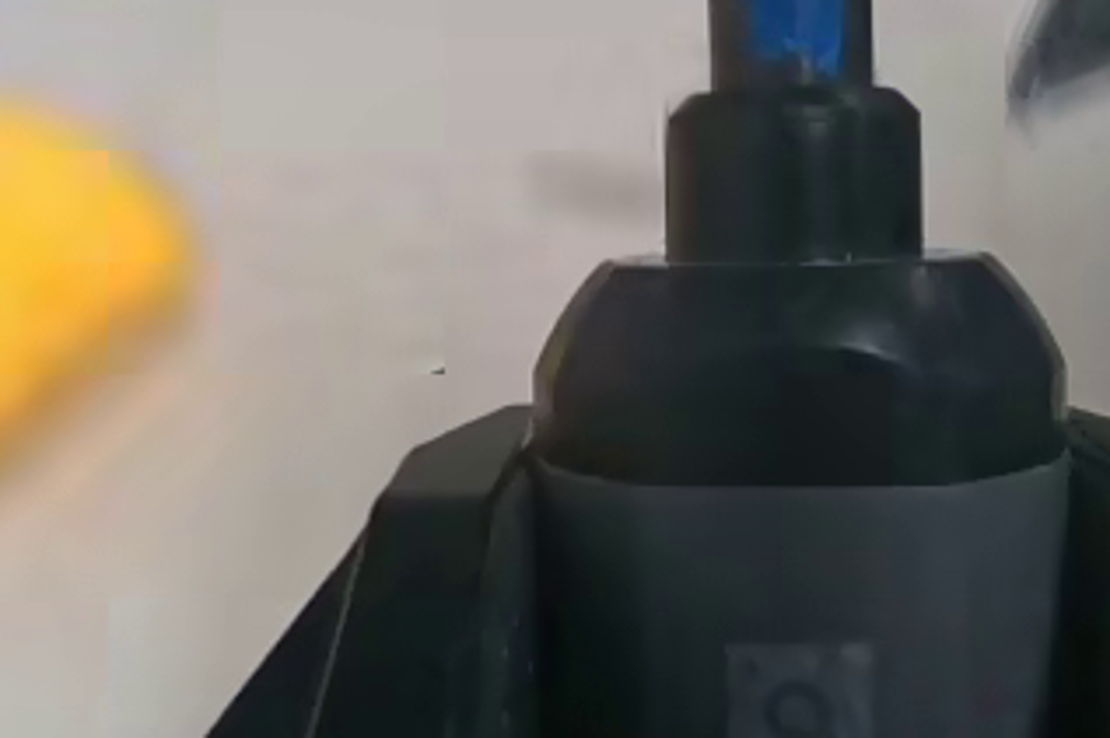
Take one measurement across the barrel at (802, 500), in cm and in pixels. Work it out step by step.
Physical size ≈ 3.1 cm
Endpoints: (533, 500), (1066, 500)
Size in pixels = 1066 - 533 = 533 px
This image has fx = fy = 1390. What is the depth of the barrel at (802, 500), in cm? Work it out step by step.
Depth = focal length · physical size / size in pixels = 1390 · 3.1 / 533 = 8.1 cm
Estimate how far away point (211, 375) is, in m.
0.30
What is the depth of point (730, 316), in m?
0.08
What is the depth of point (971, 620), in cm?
7.6
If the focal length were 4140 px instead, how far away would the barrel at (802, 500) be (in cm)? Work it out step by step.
Depth = focal length · physical size / size in pixels = 4140 · 3.1 / 533 = 24.1 cm
